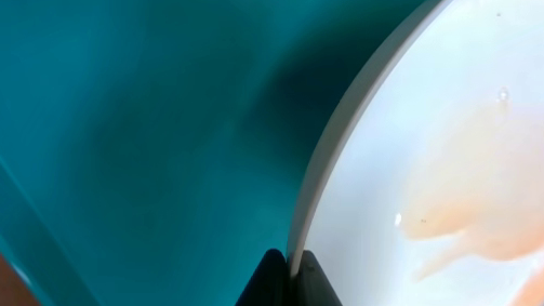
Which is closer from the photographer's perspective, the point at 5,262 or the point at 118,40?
the point at 118,40

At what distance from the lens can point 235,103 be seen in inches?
7.37

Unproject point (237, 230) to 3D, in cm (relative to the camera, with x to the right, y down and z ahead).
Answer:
(-2.0, 4.6, 21.1)

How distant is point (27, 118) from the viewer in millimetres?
178

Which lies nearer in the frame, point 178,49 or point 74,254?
point 178,49

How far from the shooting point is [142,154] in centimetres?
19.0

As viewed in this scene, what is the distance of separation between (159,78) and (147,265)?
11.0 centimetres

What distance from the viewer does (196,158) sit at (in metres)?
0.194

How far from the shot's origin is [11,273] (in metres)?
0.205

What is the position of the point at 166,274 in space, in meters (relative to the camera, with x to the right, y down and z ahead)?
(-0.063, 0.072, 0.214)

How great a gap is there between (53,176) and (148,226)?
0.181ft

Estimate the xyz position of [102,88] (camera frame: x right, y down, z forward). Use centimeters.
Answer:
(-8.4, -3.2, 17.7)

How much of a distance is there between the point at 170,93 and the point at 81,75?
0.042m

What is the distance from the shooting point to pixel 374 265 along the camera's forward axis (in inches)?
4.36

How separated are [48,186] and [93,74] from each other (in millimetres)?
66

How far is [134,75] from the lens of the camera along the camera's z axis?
0.581ft

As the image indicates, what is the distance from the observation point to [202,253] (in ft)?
0.699

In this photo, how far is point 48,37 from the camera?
0.167 meters

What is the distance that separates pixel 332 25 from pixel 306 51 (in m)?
0.019

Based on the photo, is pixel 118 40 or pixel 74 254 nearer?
pixel 118 40

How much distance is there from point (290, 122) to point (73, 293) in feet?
0.515
